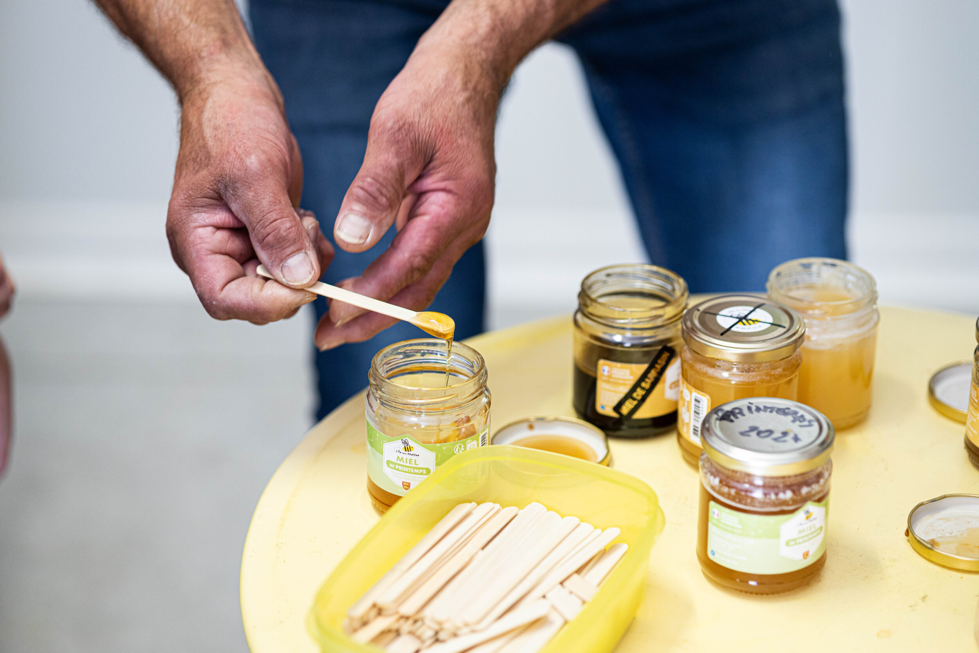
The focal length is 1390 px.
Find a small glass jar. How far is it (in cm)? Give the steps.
Location: (764, 494)
Edges: (756, 592), (772, 398)
Span in pixels = √((772 - 756)² + (592 - 398)²) = 195 px
Physical span ≈ 9.2 cm
Distance from the camera = focal length · physical span / span in pixels = 1390 · 9.2 / 195 = 65.6 cm
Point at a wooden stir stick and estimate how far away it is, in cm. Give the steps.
Location: (384, 308)
Edges: (259, 269), (454, 330)
Span in pixels = √((454 - 259)² + (330 - 269)²) = 204 px
Physical span ≈ 11.1 cm
Distance from the camera = focal length · physical span / span in pixels = 1390 · 11.1 / 204 = 75.6 cm
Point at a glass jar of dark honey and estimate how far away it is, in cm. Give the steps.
Location: (629, 350)
Edges: (624, 436), (633, 263)
Span in pixels = √((633 - 624)² + (436 - 263)²) = 173 px
Physical span ≈ 9.9 cm
Distance from the camera = focal length · physical span / span in pixels = 1390 · 9.9 / 173 = 79.5 cm
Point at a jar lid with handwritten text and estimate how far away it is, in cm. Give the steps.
Location: (768, 436)
Edges: (702, 432), (832, 440)
Span in pixels = √((832 - 702)² + (440 - 432)²) = 130 px
Physical span ≈ 6.2 cm
Distance from the camera = focal length · physical span / span in pixels = 1390 · 6.2 / 130 = 66.3 cm
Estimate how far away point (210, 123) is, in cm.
79.4
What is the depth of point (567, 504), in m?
0.707
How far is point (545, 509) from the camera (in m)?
0.703
